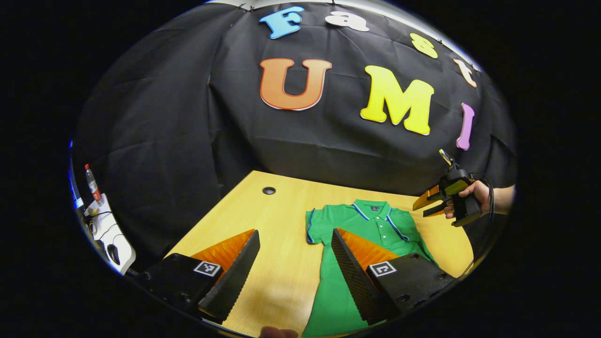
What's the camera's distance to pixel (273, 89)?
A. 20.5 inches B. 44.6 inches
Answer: A.
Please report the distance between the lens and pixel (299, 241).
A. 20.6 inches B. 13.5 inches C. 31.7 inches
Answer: B.
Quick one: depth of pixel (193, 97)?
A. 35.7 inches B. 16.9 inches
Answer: B.
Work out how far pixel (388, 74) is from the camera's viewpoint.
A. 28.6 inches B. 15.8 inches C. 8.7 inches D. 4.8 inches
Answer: B.
